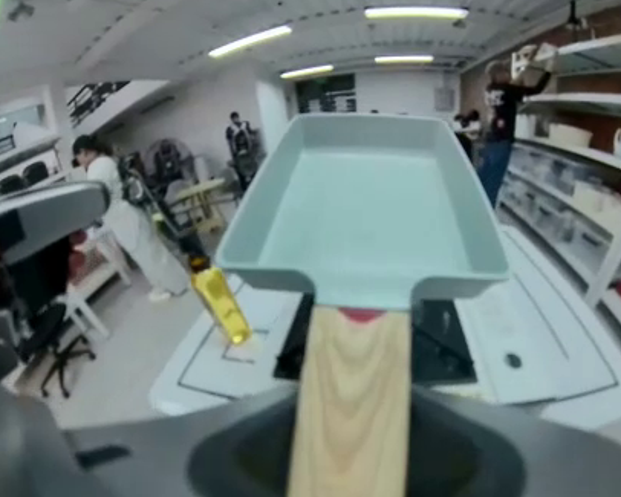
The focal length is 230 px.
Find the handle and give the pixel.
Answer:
(351, 409)

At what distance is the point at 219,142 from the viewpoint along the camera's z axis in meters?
5.631

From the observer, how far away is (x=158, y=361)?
1.444 meters

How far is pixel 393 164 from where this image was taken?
18.1cm

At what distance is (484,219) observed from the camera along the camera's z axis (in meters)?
0.109

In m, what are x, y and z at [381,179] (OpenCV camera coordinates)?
(0.053, -0.054, 0.168)

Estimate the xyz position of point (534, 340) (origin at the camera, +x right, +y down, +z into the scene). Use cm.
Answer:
(35.0, 14.1, 23.7)

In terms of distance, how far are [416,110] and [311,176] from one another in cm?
725.6

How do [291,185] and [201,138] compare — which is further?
[201,138]

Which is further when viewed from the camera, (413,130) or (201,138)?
(201,138)

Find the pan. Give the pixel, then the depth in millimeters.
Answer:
(366, 219), 148 millimeters

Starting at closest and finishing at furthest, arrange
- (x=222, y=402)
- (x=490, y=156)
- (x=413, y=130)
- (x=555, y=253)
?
(x=413, y=130), (x=222, y=402), (x=555, y=253), (x=490, y=156)

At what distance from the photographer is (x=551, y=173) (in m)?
1.361

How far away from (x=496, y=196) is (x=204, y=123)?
6373 millimetres

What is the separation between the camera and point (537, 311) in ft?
0.916

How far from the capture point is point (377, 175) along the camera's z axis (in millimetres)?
173

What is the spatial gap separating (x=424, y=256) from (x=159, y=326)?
7.293 ft

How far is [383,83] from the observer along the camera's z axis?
5412mm

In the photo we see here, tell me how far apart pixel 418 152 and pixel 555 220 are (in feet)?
7.479
